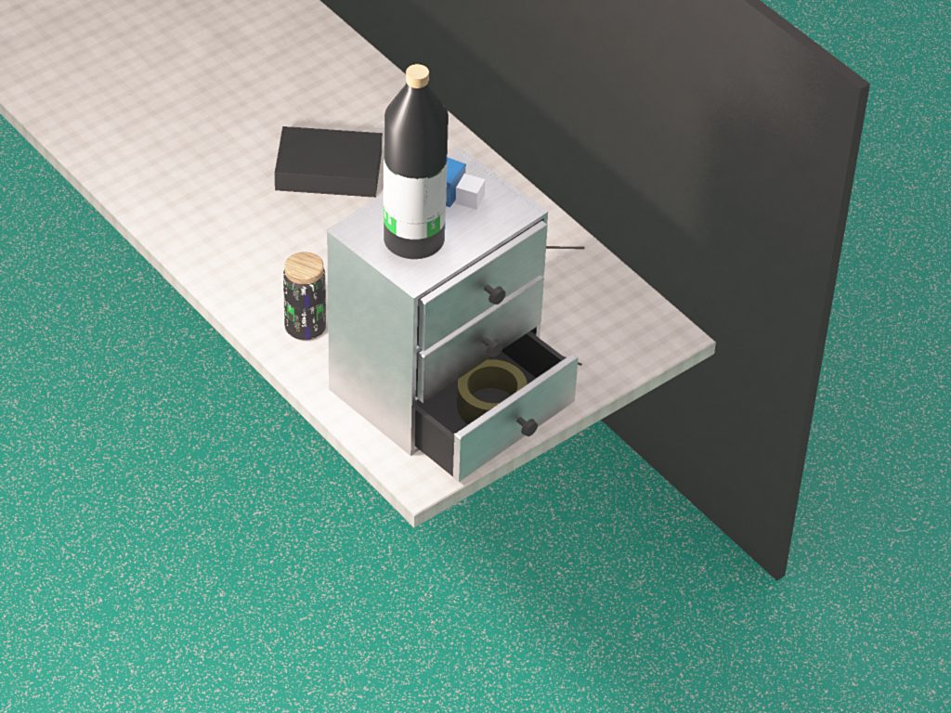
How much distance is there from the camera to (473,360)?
162.29 inches

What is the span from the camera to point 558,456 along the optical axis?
5.182 metres

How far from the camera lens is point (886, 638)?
491.0 centimetres

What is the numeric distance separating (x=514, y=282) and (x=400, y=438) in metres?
0.296

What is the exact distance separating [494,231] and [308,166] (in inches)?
23.95

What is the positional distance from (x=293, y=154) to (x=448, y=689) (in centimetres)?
96.3

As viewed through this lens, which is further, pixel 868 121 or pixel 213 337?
pixel 868 121

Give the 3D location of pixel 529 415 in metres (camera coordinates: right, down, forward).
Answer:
(0.081, 0.088, 4.168)

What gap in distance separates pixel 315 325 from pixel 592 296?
44.7 cm

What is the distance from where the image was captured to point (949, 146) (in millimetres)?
5812

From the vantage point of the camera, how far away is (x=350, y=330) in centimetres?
411.6

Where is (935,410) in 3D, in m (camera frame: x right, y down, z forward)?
(0.868, 0.102, 5.291)

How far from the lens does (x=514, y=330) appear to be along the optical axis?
4160 millimetres

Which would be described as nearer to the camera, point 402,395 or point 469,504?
point 402,395

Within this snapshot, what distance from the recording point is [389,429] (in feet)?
13.706

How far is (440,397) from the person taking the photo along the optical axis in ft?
13.911

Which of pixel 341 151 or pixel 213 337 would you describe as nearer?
pixel 341 151
